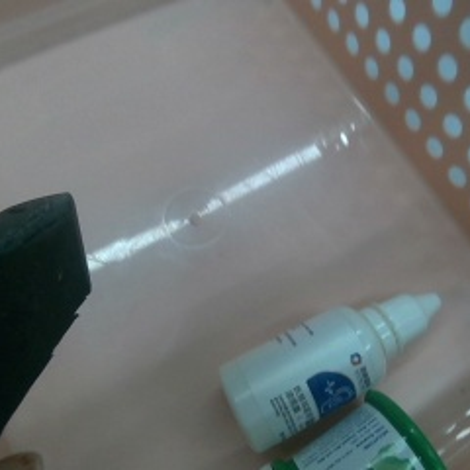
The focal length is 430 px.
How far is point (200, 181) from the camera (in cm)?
18.5
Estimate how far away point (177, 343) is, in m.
0.16
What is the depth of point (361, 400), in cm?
15.4
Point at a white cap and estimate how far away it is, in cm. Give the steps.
Location: (400, 318)
Edges: (396, 297), (419, 336)
Size in pixels = sqrt((419 - 396)^2 + (336 - 297)^2) = 45 px
Real size ≈ 1.6 cm
Distance from the camera = focal length * real size / size in pixels = 430 * 1.6 / 45 = 15.3 cm
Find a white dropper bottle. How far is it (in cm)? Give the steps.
Location: (316, 367)
Edges: (315, 316), (359, 397)
Size in pixels = sqrt((359 - 315)^2 + (397 - 316)^2) = 92 px
Real size ≈ 3.0 cm
Distance from the camera = focal length * real size / size in pixels = 430 * 3.0 / 92 = 14.0 cm
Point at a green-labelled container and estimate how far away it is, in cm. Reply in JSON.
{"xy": [376, 441], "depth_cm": 12.5}
